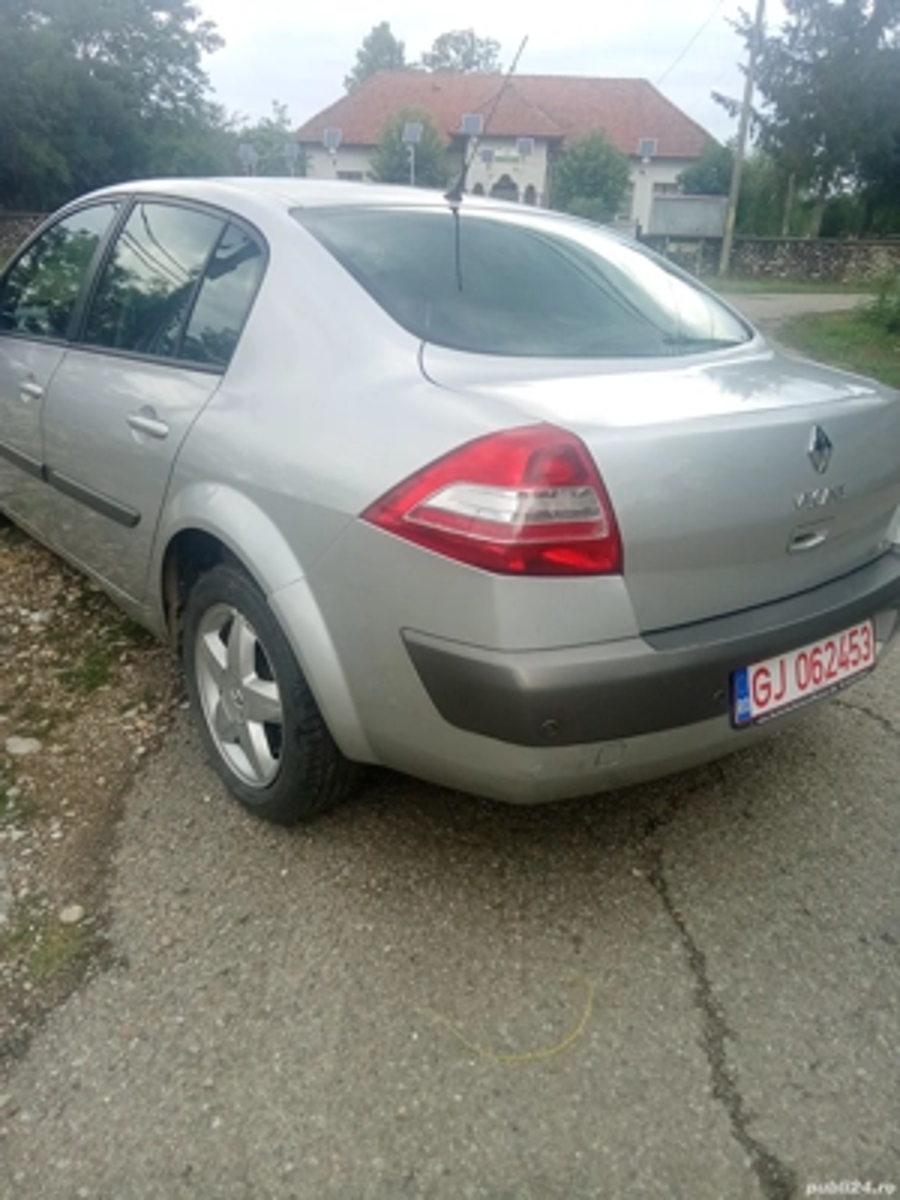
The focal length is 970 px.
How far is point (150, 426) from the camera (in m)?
2.28
